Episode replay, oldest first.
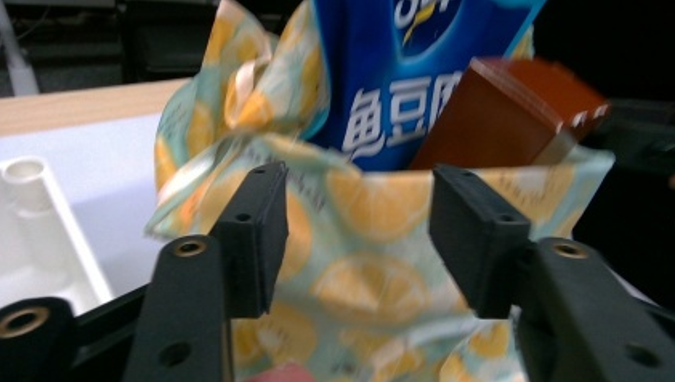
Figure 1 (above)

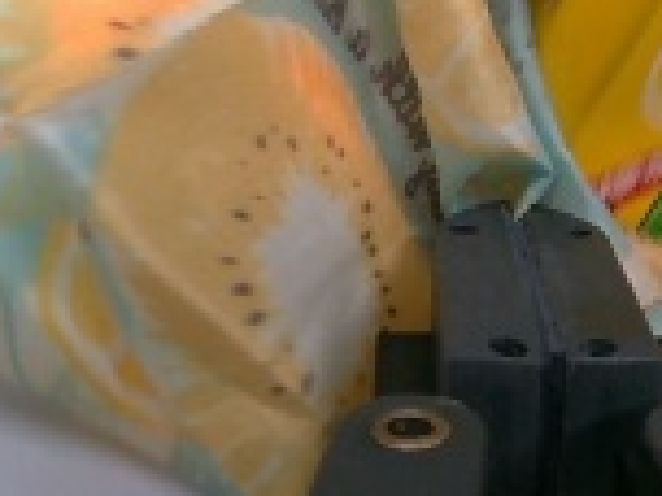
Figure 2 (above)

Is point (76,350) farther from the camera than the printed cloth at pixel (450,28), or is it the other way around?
point (76,350)

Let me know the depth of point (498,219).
10.2cm

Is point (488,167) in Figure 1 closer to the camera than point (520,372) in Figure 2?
no

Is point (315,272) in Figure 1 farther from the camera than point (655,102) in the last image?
yes

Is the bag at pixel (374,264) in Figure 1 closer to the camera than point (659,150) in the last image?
no

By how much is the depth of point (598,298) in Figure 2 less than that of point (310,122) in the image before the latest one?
7.6cm

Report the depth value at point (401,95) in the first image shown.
19.6cm

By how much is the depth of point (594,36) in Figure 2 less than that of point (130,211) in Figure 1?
17.9cm

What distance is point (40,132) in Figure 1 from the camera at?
30.7cm

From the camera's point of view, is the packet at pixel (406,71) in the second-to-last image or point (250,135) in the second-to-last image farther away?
the packet at pixel (406,71) in the second-to-last image

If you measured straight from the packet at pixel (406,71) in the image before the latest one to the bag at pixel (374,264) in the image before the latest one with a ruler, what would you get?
10.7cm

